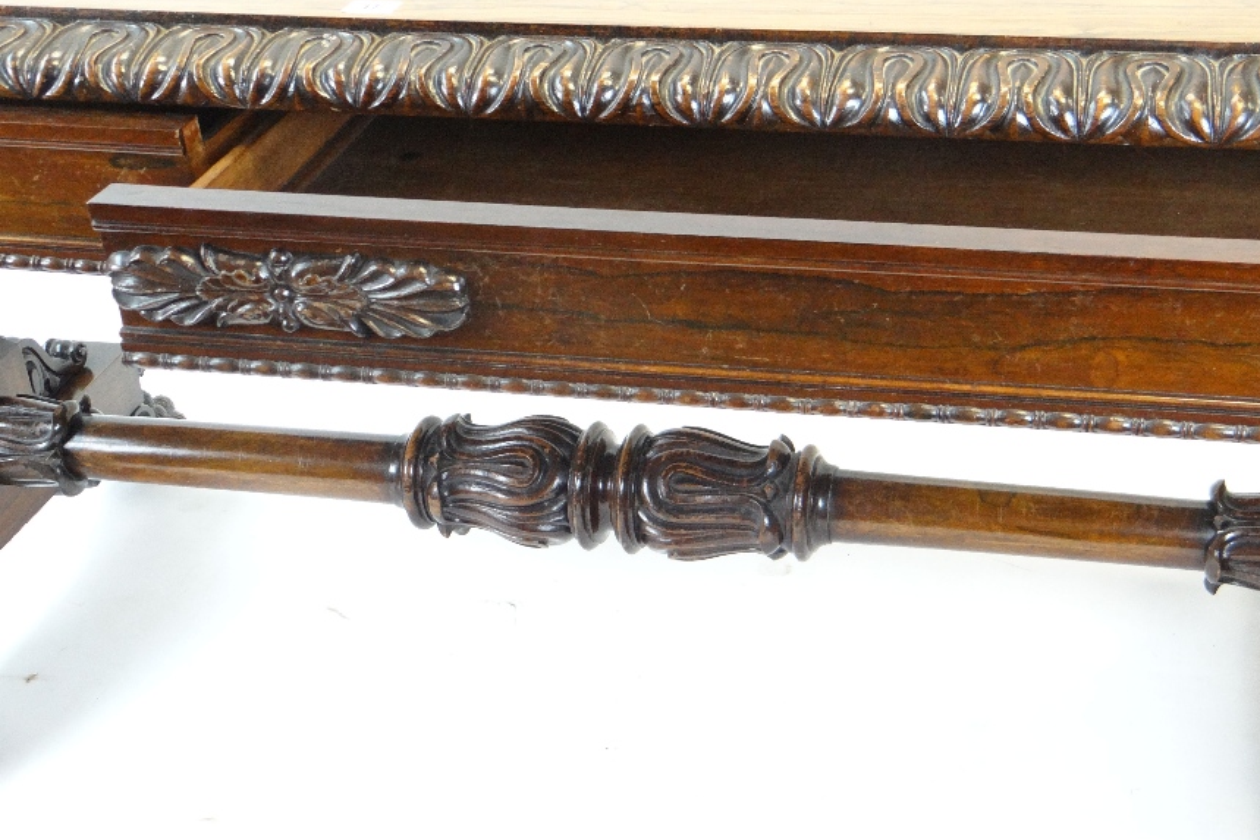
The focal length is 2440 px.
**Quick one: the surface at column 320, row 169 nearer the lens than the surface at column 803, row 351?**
No.

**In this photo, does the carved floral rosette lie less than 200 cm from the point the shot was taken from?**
Yes.

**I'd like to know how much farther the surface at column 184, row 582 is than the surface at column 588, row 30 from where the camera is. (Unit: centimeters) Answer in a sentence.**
Seen from the camera, the surface at column 184, row 582 lies further off than the surface at column 588, row 30 by about 54 cm.

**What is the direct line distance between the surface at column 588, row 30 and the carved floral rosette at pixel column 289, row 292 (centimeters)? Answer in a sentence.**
A string stretched from the surface at column 588, row 30 to the carved floral rosette at pixel column 289, row 292 would measure 21 cm.

